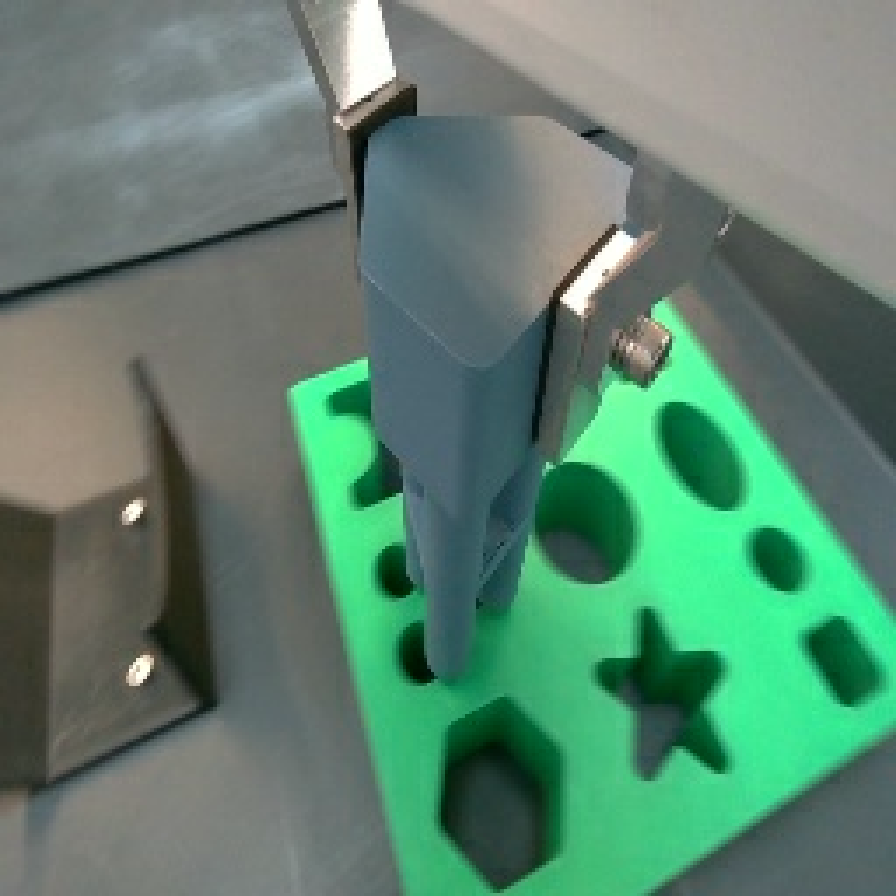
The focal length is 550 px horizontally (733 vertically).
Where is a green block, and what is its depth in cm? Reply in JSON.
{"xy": [719, 596], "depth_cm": 24.9}
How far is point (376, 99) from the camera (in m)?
0.14
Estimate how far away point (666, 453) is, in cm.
32.9
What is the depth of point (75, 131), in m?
0.41
